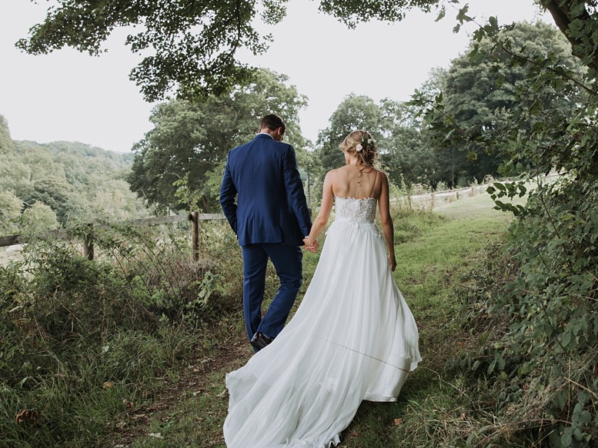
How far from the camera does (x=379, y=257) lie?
4080 millimetres

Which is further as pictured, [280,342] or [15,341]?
[15,341]

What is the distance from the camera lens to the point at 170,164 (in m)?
37.7

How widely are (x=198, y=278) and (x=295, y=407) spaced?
12.0 ft

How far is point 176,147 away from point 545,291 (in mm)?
37044

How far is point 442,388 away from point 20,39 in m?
8.99

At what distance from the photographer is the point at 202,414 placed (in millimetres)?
4050

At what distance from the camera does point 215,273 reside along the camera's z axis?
715 cm

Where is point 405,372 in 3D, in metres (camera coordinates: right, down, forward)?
(0.84, 1.17, 3.66)

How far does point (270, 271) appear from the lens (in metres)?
8.24

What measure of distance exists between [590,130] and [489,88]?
37.0 metres

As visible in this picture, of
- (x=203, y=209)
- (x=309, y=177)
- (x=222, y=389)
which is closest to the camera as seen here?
(x=222, y=389)

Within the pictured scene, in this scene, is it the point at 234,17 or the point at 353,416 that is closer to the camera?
the point at 353,416

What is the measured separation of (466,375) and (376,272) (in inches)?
42.7

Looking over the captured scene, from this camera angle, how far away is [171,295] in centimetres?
623

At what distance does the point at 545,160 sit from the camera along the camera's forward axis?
3344 mm

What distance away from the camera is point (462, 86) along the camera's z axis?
131 feet

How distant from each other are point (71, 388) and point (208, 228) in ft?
13.9

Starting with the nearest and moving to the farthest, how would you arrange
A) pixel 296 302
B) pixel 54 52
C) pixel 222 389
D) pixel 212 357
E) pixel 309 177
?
pixel 222 389 < pixel 212 357 < pixel 296 302 < pixel 54 52 < pixel 309 177

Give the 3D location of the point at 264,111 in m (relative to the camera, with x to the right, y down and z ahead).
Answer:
(-2.51, -8.57, 37.59)

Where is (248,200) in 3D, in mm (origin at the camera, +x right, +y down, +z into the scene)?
(-482, -226, 4892)

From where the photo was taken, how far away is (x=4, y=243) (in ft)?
18.8

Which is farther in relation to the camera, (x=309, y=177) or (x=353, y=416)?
(x=309, y=177)
